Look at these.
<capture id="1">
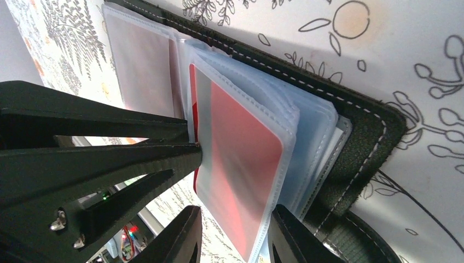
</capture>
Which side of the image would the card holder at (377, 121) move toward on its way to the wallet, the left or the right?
left
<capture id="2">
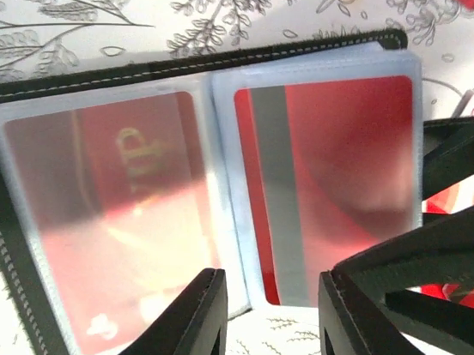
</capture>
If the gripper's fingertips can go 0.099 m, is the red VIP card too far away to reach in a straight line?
no
